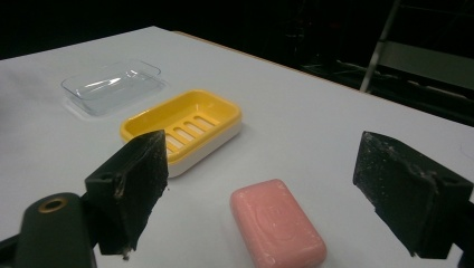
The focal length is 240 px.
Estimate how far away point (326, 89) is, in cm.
42.7
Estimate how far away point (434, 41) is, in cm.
149.8
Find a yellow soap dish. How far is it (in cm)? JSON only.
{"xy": [198, 117], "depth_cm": 33.0}
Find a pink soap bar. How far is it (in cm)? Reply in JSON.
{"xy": [282, 238], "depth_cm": 17.9}
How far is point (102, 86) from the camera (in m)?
0.416
